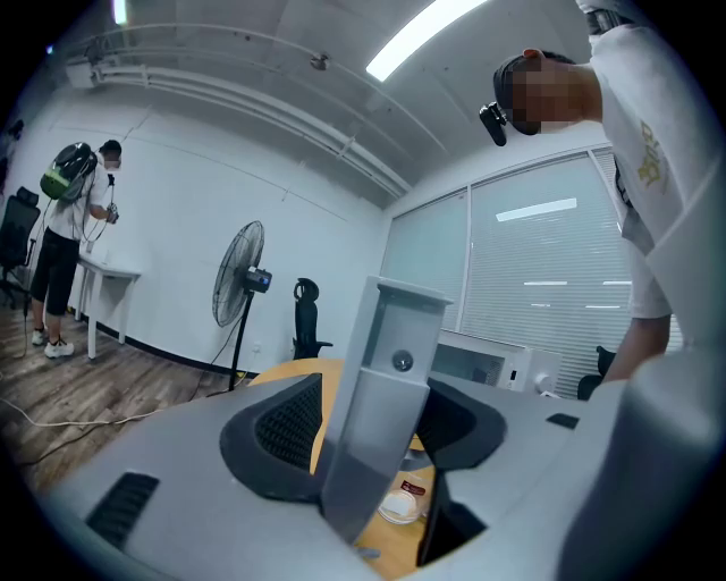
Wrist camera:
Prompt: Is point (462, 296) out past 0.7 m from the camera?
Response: yes

